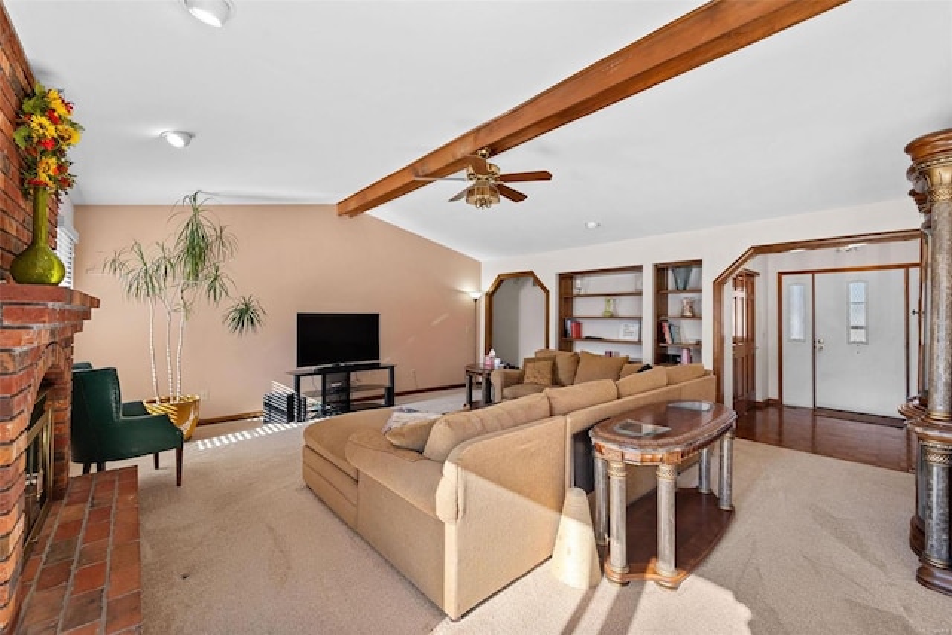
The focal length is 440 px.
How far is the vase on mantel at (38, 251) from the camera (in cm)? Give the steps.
Endpoints: (38, 186), (38, 285)
Actual span ≈ 37.9 cm
Span in the image = 285 - 186 = 99 px
Distance = focal length × actual span / span in the image = 440 × 37.9 / 99 = 168.4 cm
